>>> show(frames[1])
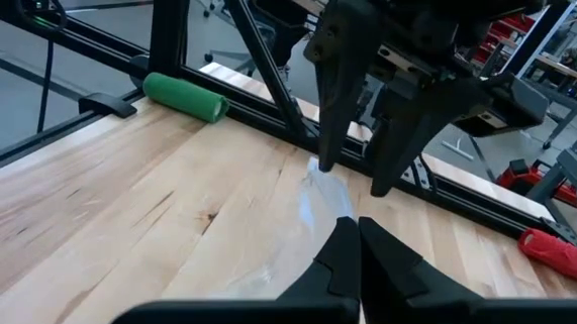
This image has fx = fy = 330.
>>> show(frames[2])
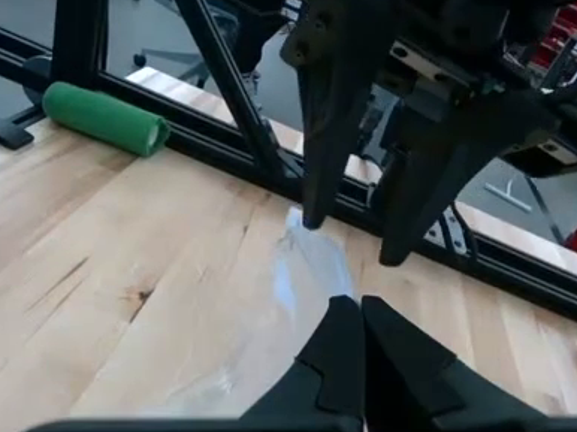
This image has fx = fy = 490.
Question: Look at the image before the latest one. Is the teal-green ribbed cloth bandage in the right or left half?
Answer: Left.

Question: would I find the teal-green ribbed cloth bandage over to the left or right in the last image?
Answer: Left.

